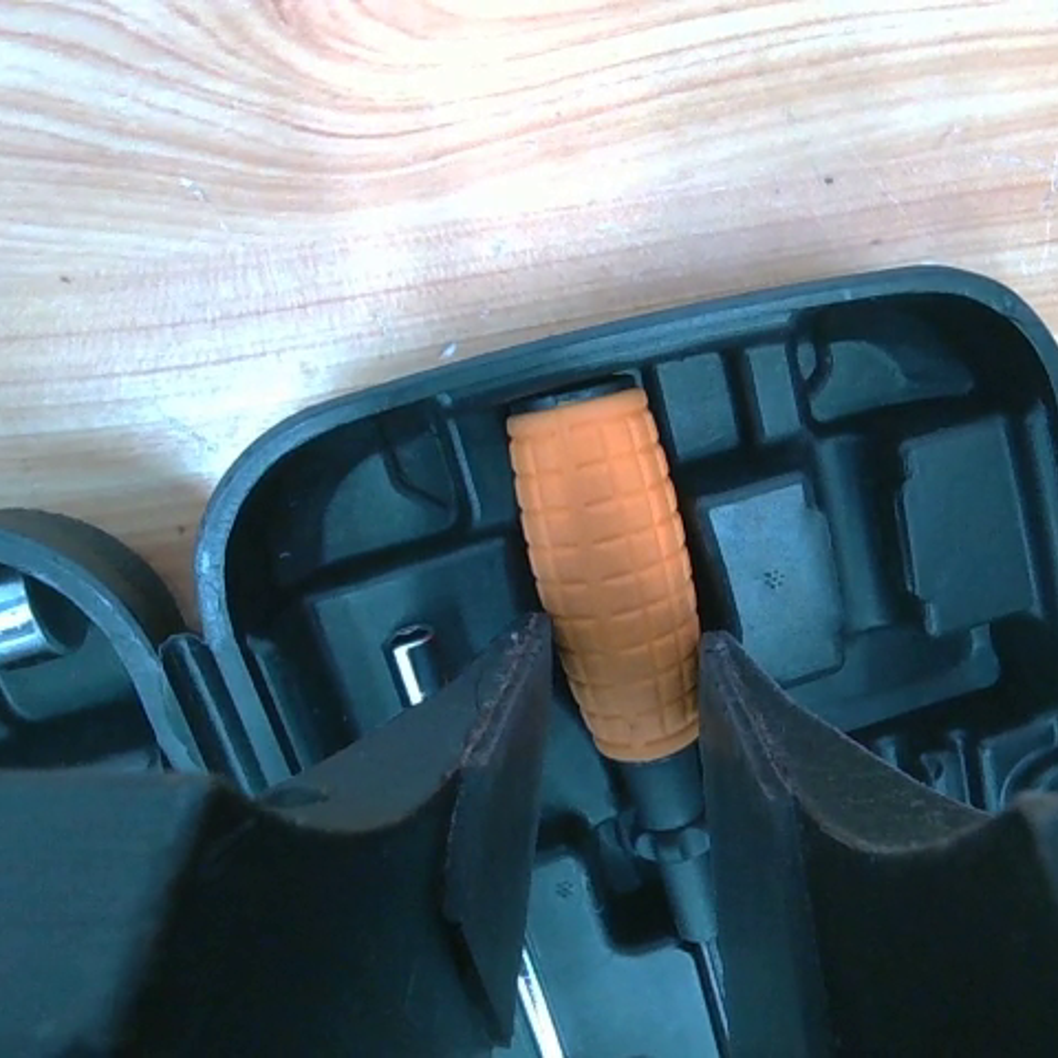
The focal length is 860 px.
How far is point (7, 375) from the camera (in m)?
0.142
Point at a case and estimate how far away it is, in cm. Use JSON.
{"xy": [1003, 474], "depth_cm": 15.1}
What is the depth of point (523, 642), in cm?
13.0
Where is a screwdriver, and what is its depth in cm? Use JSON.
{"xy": [602, 552], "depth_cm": 13.7}
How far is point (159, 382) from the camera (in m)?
0.147
